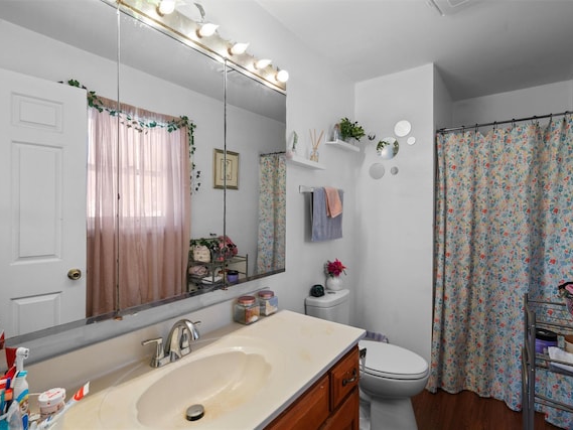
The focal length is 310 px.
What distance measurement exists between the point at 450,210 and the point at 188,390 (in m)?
2.11

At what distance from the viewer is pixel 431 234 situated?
2305 millimetres

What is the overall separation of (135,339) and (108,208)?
470 mm

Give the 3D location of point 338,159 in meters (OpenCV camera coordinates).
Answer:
(0.41, -0.43, 2.40)

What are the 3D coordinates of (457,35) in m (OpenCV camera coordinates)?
(1.09, -1.14, 1.94)

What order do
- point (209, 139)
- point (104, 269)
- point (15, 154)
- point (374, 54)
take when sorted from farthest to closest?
point (374, 54)
point (209, 139)
point (104, 269)
point (15, 154)

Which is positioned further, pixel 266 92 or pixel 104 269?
pixel 266 92

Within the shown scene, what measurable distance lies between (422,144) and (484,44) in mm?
730

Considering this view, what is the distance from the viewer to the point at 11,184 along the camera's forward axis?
32.4 inches

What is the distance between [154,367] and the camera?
3.48ft

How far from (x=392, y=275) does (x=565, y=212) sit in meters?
1.21

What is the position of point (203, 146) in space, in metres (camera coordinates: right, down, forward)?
(-0.35, -0.29, 1.33)

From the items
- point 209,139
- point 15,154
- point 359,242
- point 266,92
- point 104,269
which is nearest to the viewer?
point 15,154

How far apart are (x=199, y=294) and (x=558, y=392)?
7.95 feet

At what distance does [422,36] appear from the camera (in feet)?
6.44

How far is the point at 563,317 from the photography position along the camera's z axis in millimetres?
2006

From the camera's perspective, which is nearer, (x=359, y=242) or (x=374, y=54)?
(x=374, y=54)

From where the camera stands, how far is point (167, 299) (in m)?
1.20

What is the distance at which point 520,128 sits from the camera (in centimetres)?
212

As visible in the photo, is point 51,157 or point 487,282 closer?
point 51,157

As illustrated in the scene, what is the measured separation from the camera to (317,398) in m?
1.04

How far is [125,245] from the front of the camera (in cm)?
107

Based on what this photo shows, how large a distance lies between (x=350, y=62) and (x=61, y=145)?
204 cm
